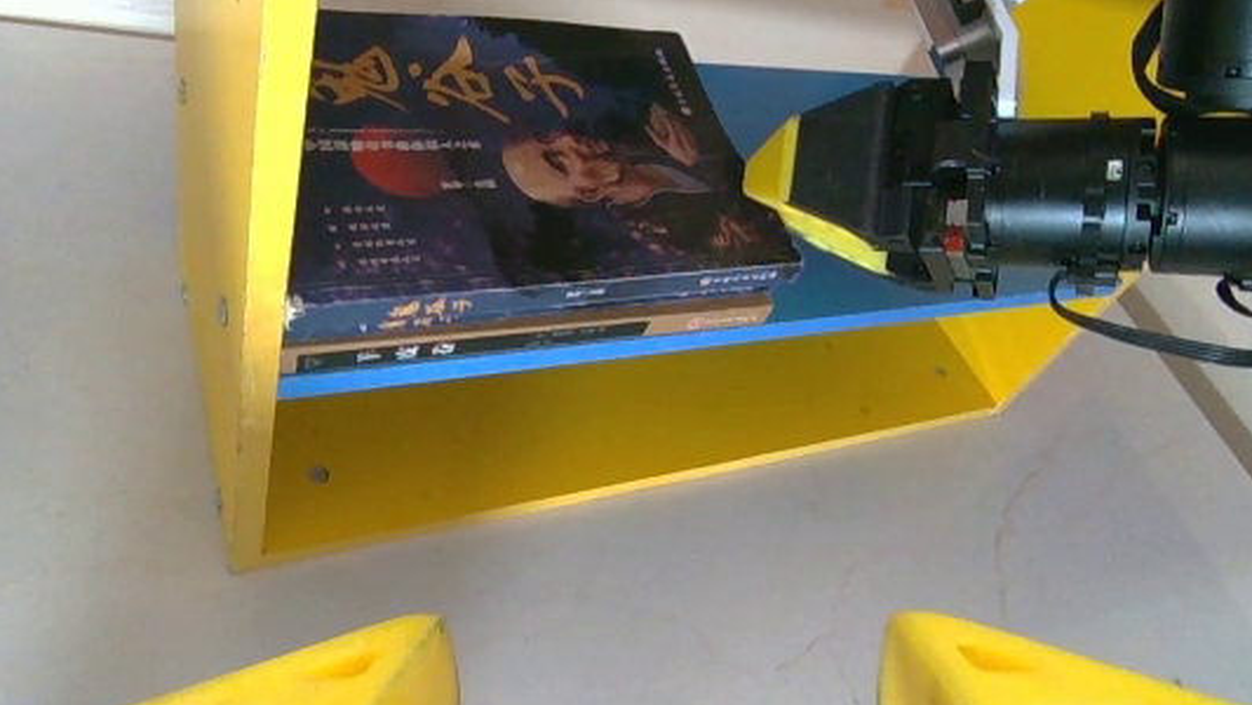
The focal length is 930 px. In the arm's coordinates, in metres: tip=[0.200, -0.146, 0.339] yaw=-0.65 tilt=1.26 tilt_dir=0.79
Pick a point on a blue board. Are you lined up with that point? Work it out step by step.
Blue board: pixel (860, 292)
Going straight down, the gripper lands: below the picture
Error right in the picture ~ 0.174 m
Error up in the picture ~ 0.295 m
Picture right, in the arm's axes = (cos(yaw), sin(yaw)) = (cos(-0.65), sin(-0.65)) = (0.796, -0.605)
Picture up, in the arm's axes = (-sin(yaw), cos(yaw)) = (0.605, 0.796)
Move = error right * picture right + error up * picture up = 0.174 * (0.796, -0.605) + 0.295 * (0.605, 0.796) = (0.317, 0.130) m
Goal = tip + move = (0.200, -0.146) + (0.317, 0.130) = (0.517, -0.016) m
Length of the move = sqrt(0.317**2 + 0.130**2) = 0.343 m
Lined up (within 0.02 m)? 0.343 >= 0.02, so no
